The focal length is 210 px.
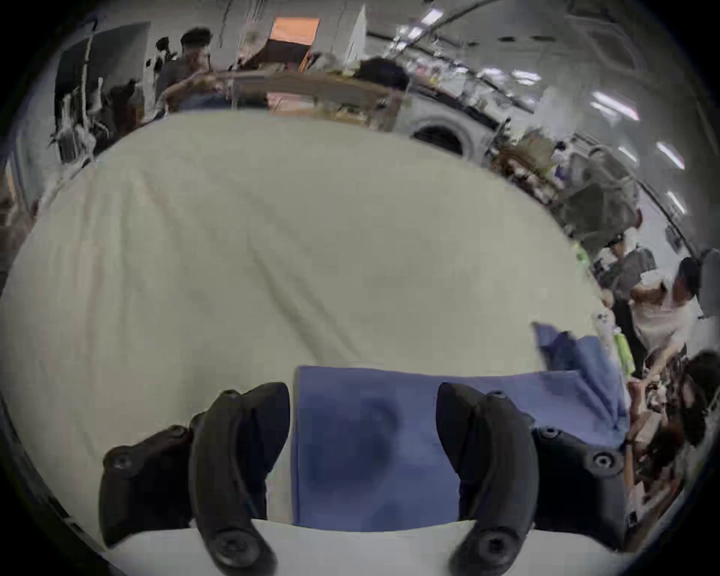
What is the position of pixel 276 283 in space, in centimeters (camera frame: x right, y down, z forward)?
(-7.0, -0.5, 17.0)

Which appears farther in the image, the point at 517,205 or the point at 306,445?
the point at 517,205

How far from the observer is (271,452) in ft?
0.231

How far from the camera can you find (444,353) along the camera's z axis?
0.175m

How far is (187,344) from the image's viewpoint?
0.393ft

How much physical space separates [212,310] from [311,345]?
8.3 cm

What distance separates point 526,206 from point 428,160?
484 millimetres

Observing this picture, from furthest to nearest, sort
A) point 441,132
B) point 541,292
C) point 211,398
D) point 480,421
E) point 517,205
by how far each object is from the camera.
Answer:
point 441,132, point 517,205, point 541,292, point 211,398, point 480,421

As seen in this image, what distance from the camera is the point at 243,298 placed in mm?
154

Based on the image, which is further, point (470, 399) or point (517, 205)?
point (517, 205)

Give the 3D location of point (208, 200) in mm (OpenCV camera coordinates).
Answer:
(-184, -107, 203)

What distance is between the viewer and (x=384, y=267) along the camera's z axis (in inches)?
8.43

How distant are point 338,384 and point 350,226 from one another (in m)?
0.170

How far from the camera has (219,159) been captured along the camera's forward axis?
264 millimetres

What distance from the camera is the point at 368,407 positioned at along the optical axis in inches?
5.22

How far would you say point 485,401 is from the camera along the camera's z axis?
7.0 centimetres

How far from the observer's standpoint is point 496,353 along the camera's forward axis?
0.191 metres

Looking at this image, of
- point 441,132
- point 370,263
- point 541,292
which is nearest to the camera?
point 370,263

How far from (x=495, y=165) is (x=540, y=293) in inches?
49.61

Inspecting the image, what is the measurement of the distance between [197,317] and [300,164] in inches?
11.28

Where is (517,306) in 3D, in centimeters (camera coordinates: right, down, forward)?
(22.1, 2.5, 24.7)

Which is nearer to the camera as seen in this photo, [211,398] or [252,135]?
[211,398]

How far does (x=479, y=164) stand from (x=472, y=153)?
0.094 meters
